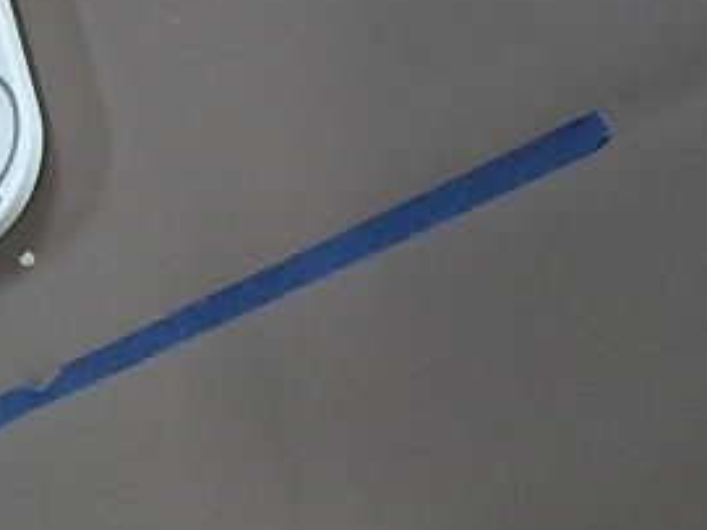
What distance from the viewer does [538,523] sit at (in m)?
0.302

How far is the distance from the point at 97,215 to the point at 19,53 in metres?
0.062

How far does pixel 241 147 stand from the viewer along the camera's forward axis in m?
0.361

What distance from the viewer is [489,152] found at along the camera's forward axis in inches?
12.74

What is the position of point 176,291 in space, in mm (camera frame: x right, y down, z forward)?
(-53, 8, 365)

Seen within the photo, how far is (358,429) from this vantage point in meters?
0.330

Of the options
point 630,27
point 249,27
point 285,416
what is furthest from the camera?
point 249,27

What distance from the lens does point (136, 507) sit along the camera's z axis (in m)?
0.360

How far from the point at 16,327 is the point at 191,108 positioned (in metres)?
0.093

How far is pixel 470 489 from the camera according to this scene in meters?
0.312

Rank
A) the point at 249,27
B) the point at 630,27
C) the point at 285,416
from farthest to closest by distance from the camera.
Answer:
the point at 249,27 > the point at 285,416 > the point at 630,27

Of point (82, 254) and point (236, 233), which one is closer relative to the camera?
point (236, 233)

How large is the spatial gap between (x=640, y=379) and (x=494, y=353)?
39 millimetres

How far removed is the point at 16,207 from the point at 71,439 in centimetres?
7.7

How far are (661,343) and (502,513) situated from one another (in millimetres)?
59

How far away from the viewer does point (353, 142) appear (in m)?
0.343

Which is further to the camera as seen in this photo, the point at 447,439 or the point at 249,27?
the point at 249,27

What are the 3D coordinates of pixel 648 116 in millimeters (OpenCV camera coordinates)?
(74, -37, 305)

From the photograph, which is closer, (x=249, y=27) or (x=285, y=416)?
(x=285, y=416)

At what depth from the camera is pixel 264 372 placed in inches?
13.63

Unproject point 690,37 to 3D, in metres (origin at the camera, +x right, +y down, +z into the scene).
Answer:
(0.083, -0.056, 0.303)

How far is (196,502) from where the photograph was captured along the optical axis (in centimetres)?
35.1

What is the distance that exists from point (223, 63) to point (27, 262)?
92mm
